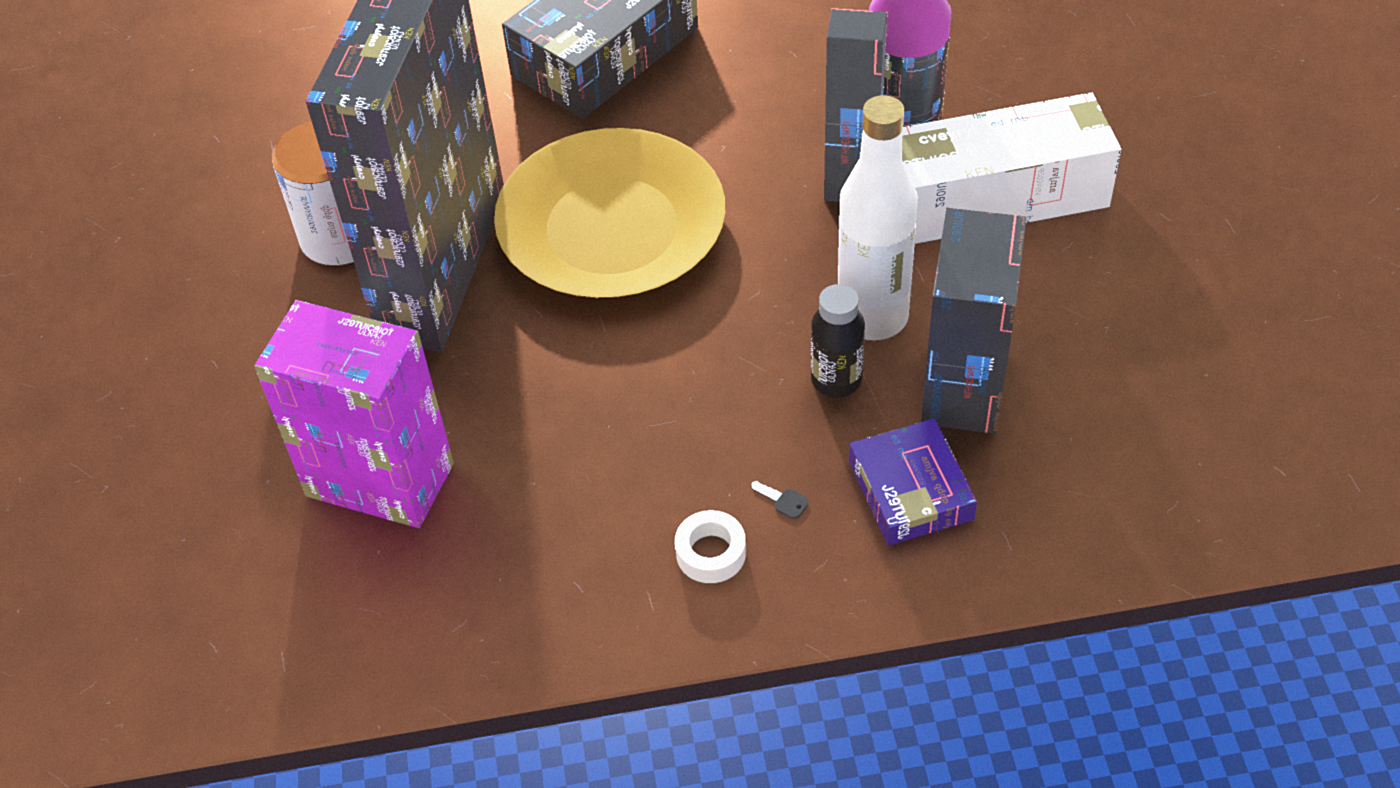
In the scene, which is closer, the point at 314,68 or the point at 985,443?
the point at 985,443

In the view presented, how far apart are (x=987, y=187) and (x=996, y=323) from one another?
0.758 ft

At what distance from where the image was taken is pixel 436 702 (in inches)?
49.65

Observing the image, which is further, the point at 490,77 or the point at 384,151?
the point at 490,77

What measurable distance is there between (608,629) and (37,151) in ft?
2.49

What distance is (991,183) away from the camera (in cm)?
146.9

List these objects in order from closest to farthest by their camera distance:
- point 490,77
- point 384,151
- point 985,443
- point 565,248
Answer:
point 384,151 → point 985,443 → point 565,248 → point 490,77

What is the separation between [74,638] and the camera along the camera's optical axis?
1.31 metres

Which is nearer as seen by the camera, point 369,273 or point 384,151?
point 384,151

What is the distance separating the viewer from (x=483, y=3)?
1.73 m

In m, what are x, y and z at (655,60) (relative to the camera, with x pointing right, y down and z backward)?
(-0.042, -0.318, -1.665)

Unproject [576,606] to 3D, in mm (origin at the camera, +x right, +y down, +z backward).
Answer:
(-92, 159, -1305)

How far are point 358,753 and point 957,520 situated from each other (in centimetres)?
47.6

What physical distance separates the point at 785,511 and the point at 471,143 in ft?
1.34

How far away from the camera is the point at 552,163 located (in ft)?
5.13

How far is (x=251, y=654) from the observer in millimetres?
1292

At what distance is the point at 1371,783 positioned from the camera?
2.13 metres

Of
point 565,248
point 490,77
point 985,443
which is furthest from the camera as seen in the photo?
point 490,77

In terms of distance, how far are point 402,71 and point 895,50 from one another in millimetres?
434

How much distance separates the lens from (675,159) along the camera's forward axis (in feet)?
5.12

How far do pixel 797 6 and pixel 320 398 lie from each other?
0.70 metres

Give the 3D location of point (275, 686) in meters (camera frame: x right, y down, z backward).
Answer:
(-0.310, 0.213, -1.275)

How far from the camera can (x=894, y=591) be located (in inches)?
51.20
